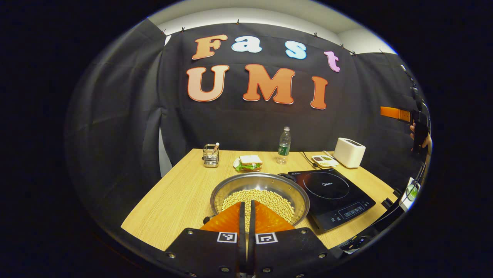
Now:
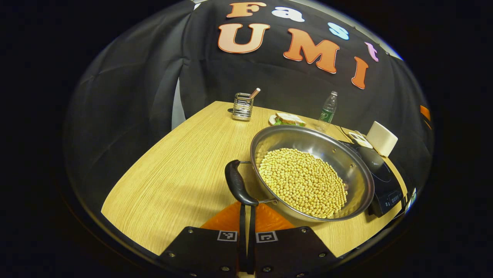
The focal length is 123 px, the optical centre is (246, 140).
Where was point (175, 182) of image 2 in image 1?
[169, 214]
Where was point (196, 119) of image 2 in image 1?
[177, 169]
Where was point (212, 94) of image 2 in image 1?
[190, 140]
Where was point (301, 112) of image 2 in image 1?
[265, 148]
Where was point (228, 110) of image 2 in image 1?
[202, 158]
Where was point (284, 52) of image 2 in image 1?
[243, 95]
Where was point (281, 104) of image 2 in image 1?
[247, 144]
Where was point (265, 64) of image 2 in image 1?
[229, 109]
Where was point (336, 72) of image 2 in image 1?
[293, 101]
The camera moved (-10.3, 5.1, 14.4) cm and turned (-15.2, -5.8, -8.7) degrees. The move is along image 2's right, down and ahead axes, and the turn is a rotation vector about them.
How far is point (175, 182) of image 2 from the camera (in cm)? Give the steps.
In image 1: (169, 214)
Lens distortion: too large to triangulate
Depth ≈ 18.3 cm
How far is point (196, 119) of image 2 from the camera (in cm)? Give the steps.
In image 1: (177, 169)
Lens distortion: too large to triangulate
Depth ≈ 41.5 cm
